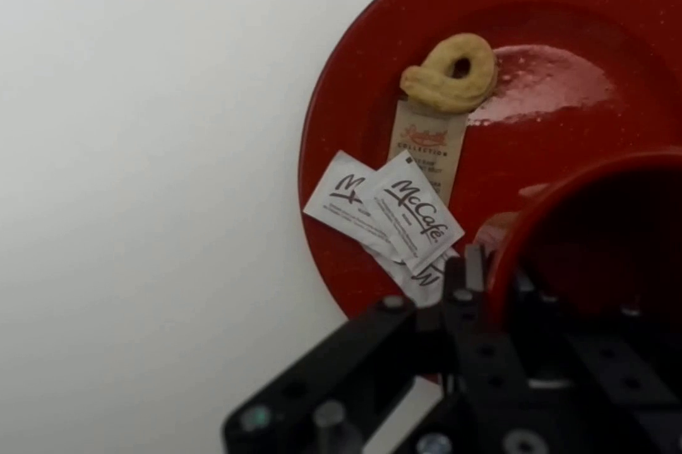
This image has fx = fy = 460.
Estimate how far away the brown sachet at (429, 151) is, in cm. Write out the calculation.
Physical size ≈ 4.2 cm
Endpoints: (389, 142), (459, 158)
Size in pixels = √((459 - 389)² + (158 - 142)²) = 72 px
Distance = focal length · physical size / size in pixels = 460 · 4.2 / 72 = 26.8 cm
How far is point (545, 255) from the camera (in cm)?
20.8
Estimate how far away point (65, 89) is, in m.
0.292
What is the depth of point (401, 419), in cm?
30.1
